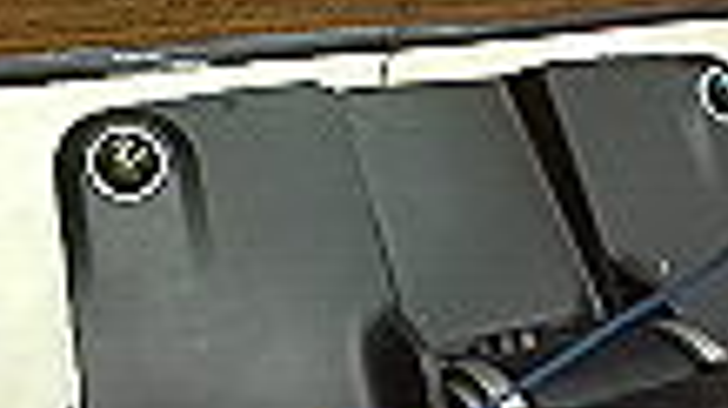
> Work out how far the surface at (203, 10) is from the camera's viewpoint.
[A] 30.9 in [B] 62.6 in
A
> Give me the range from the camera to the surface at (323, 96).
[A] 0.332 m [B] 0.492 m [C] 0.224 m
B
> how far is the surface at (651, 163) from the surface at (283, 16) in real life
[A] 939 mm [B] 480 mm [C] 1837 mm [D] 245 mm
B
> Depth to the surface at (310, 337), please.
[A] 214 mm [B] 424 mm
B
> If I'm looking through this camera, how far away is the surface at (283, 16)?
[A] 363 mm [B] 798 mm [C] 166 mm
B
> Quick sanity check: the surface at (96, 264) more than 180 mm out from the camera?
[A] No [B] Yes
B
